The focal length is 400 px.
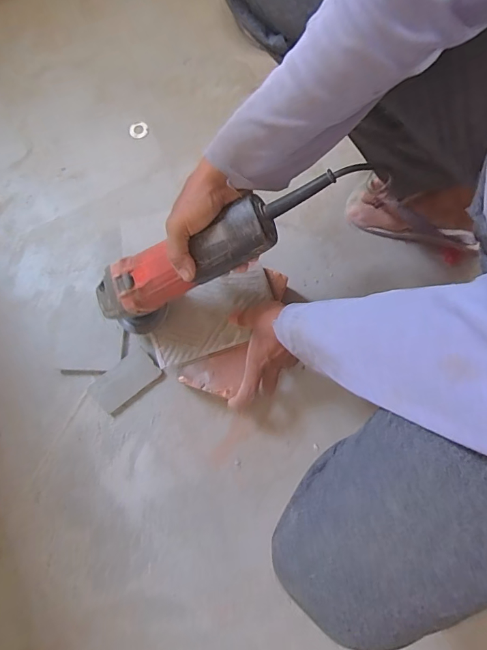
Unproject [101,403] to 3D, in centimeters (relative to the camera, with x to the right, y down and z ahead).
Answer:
(-19.8, 11.0, 55.9)

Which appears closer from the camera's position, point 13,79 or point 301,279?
point 301,279

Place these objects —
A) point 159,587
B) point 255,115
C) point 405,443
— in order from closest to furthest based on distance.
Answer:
point 405,443 → point 255,115 → point 159,587

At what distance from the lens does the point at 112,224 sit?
0.614 meters

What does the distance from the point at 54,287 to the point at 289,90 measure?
437mm

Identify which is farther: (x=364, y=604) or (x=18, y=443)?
(x=18, y=443)

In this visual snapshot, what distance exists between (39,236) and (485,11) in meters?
0.591

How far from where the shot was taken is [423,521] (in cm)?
24.9

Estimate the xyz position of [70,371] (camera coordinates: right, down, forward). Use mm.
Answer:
(-245, 66, 567)

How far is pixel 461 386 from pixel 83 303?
50.9cm

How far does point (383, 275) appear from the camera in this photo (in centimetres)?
59.4

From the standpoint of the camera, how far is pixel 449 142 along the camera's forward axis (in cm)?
37.8

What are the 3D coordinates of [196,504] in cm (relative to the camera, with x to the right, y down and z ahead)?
(-6.2, 23.9, 53.2)

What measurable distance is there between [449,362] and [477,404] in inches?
1.18

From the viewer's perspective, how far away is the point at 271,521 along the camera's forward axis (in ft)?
1.716

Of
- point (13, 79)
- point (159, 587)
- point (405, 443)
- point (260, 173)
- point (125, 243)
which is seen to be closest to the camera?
point (405, 443)

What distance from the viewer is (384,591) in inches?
9.78

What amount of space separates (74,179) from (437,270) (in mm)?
576

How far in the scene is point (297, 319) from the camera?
42.2cm

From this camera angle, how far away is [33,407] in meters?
0.559

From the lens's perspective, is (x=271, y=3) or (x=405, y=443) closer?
(x=405, y=443)

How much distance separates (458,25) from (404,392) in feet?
0.870

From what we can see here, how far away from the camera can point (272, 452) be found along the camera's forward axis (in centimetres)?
54.1
